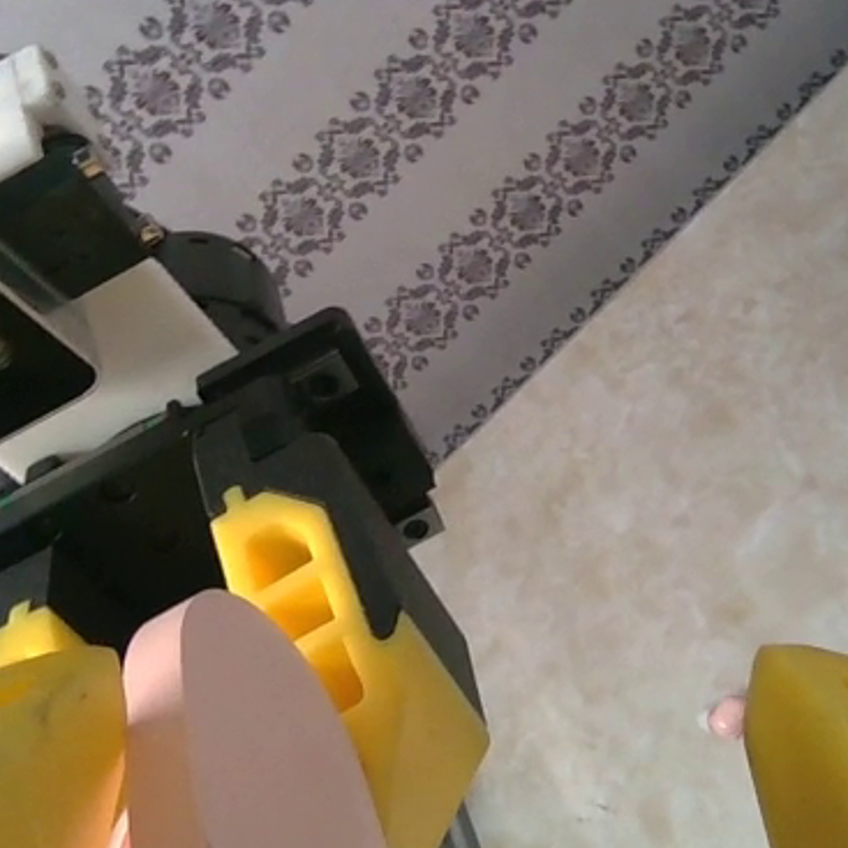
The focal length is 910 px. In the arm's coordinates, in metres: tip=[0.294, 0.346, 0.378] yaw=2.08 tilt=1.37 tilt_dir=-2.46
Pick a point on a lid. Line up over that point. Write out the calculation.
Lid: pixel (253, 765)
Where the gripper would land: below the image
Error right in the image ≈ -0.015 m
Error up in the image ≈ -0.006 m (measured parallel to the ground, though from here the point appears above the landing spot)
Image right, in the arm's axes = (cos(yaw), sin(yaw)) = (cos(2.08), sin(2.08)) = (-0.487, 0.873)
Image up, in the arm's axes = (-sin(yaw), cos(yaw)) = (-0.873, -0.487)
Move = error right × image right + error up × image up = -0.015 × (-0.487, 0.873) + (-0.006) × (-0.873, -0.487) = (0.013, -0.010) m
Target = tip + move = (0.294, 0.346) + (0.013, -0.010) = (0.307, 0.336) m
Distance to move = √(0.013² + (-0.010)²) = 0.016 m
Lined up before the move (within 0.02 m)? 0.016 < 0.02, so yes
